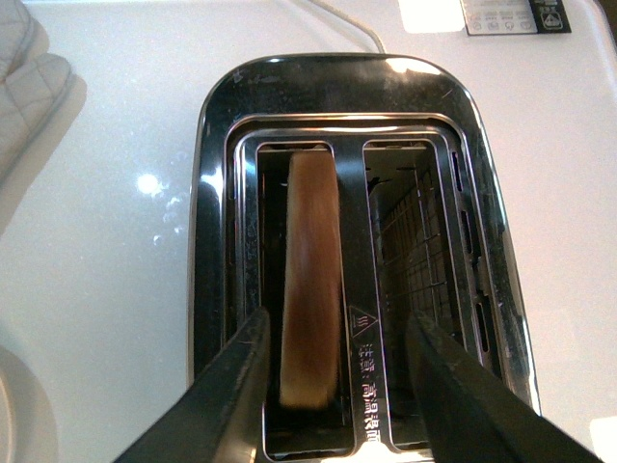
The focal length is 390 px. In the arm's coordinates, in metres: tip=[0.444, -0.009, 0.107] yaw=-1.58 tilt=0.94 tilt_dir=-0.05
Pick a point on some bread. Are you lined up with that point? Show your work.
Bread: at (310, 280)
Where the gripper would land if it went straight down: (318, 348)
Offset right in the picture ≈ -0.003 m
Offset up in the picture ≈ 0.027 m
Picture right, in the arm's axes = (cos(yaw), sin(yaw)) = (cos(-1.58), sin(-1.58)) = (-0.009, -1.000)
Picture up, in the arm's axes = (-sin(yaw), cos(yaw)) = (1.000, -0.009)
Move = offset right × picture right + offset up × picture up = -0.003 × (-0.009, -1.000) + 0.027 × (1.000, -0.009) = (0.027, 0.003) m
Target = tip + move = (0.444, -0.009) + (0.027, 0.003) = (0.471, -0.006) m
Length of the move = √(0.027² + 0.003²) = 0.027 m
Lined up (within 0.02 m)? 0.027 ≥ 0.02, so no
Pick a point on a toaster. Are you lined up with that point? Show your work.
Toaster: at (220, 135)
Where the gripper would land if it went straight down: (318, 348)
Offset right in the picture ≈ -0.049 m
Offset up in the picture ≈ 0.102 m
Picture right, in the arm's axes = (cos(yaw), sin(yaw)) = (cos(-1.58), sin(-1.58)) = (-0.009, -1.000)
Picture up, in the arm's axes = (-sin(yaw), cos(yaw)) = (1.000, -0.009)
Move = offset right × picture right + offset up × picture up = -0.049 × (-0.009, -1.000) + 0.102 × (1.000, -0.009) = (0.102, 0.048) m
Target = tip + move = (0.444, -0.009) + (0.102, 0.048) = (0.546, 0.039) m
Length of the move = √(0.102² + 0.048²) = 0.113 m
Lined up (within 0.02 m)? 0.113 ≥ 0.02, so no
